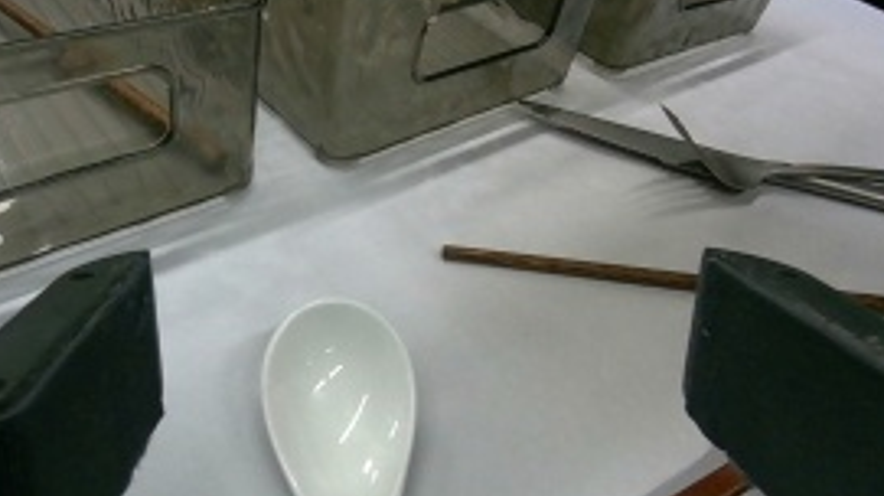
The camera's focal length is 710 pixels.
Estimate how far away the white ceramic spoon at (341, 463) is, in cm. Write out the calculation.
Physical size ≈ 3.4 cm
Edges: (278, 463), (409, 463)
Size in pixels = 409 - 278 = 131 px
Distance from the camera = focal length * physical size / size in pixels = 710 * 3.4 / 131 = 18.4 cm
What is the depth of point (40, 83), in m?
0.189
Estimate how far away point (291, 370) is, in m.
0.194
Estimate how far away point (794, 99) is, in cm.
38.5
